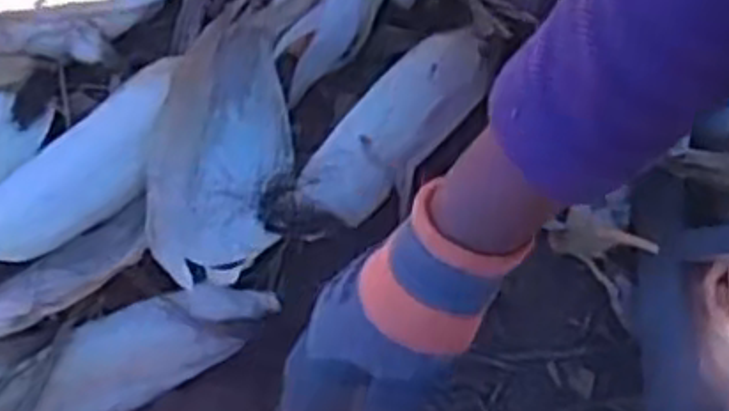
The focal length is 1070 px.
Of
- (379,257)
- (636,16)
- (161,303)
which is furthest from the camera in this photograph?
(161,303)

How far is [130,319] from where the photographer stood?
0.71 meters

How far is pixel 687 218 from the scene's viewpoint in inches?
29.39

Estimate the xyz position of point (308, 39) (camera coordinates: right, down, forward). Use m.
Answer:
(-0.041, -0.122, 0.783)

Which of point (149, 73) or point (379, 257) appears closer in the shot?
point (379, 257)

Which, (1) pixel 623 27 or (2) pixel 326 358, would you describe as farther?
(2) pixel 326 358

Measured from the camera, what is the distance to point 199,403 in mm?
718

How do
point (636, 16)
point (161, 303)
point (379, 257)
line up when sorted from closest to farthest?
1. point (636, 16)
2. point (379, 257)
3. point (161, 303)

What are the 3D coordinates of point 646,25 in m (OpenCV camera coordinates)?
(0.102, -0.065, 0.377)

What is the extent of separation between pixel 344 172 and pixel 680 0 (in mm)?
374

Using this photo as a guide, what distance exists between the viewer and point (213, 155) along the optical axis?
75.5 centimetres

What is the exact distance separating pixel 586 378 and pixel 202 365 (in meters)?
0.27

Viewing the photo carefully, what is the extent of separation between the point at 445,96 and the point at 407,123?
3.3 centimetres

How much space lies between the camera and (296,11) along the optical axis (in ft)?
2.52

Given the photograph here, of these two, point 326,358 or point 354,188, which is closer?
point 326,358

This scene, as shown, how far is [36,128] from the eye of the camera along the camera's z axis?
0.75 meters

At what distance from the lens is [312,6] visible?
763mm

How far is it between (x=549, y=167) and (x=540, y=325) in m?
0.37

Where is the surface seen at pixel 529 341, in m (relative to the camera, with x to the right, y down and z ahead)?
(0.120, 0.097, 0.773)

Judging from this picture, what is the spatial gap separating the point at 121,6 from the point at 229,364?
268mm

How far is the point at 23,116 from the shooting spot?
752 millimetres

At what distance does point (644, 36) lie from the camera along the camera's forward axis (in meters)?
0.38

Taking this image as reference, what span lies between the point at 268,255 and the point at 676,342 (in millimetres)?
296
